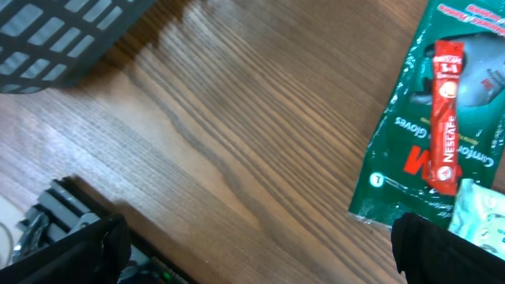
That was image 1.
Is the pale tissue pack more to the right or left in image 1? right
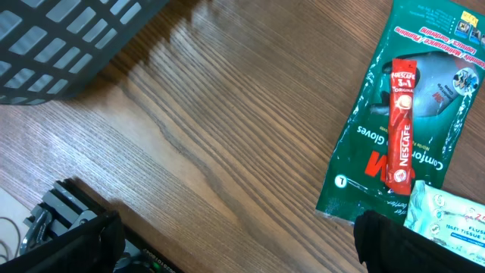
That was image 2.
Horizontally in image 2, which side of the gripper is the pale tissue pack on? right
